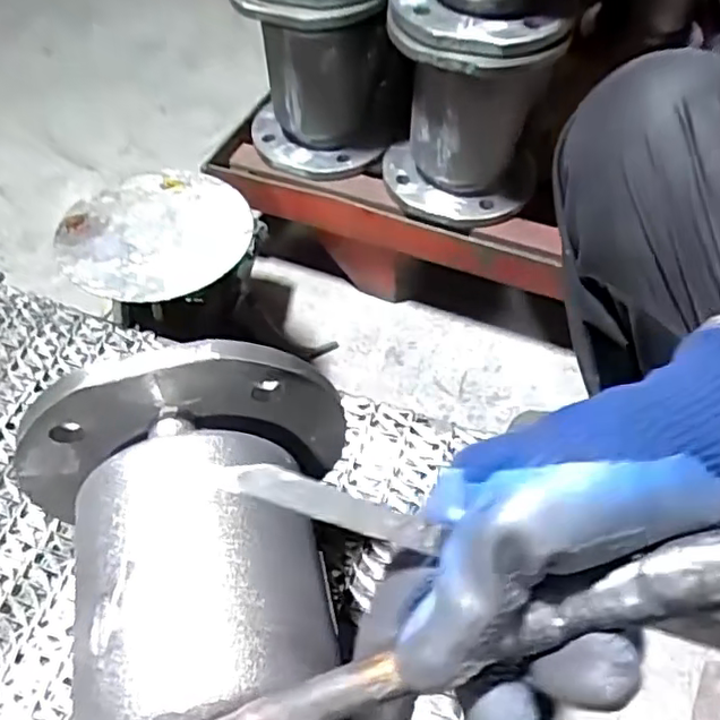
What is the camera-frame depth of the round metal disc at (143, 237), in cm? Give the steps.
Opposite edges: (58, 262), (253, 213)
Actual span across the view ≈ 17.9 cm
Span in the image = √((253 - 58)² + (262 - 213)²) = 201 px
Focal length ≈ 700 px
Depth = focal length × actual span / span in the image = 700 × 17.9 / 201 = 62.3 cm
